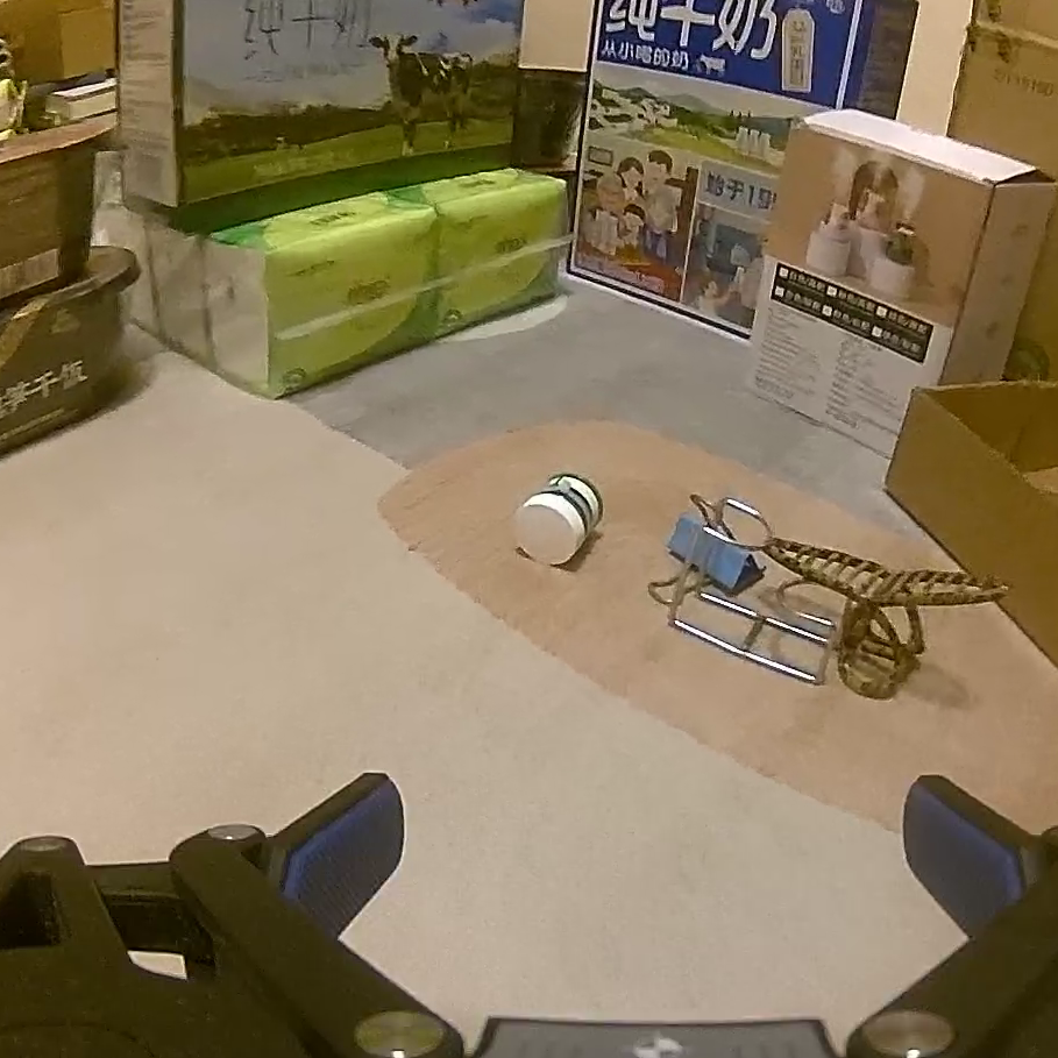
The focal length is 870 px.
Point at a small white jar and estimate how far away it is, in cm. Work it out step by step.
Position in the image: (558, 525)
Endpoints: (525, 556), (594, 487)
Size in the image = √((594 − 525)² + (556 − 487)²) = 98 px
True size ≈ 4.4 cm
Depth = focal length × true size / size in the image = 870 × 4.4 / 98 = 39.1 cm
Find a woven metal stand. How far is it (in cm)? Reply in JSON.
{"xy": [872, 601], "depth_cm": 33.6}
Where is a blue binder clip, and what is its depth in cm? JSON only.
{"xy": [717, 556], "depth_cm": 38.9}
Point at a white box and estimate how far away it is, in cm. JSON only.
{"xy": [895, 269], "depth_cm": 45.6}
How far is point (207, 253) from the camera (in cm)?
44.3
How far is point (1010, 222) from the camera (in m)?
0.440
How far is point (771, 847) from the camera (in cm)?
28.2
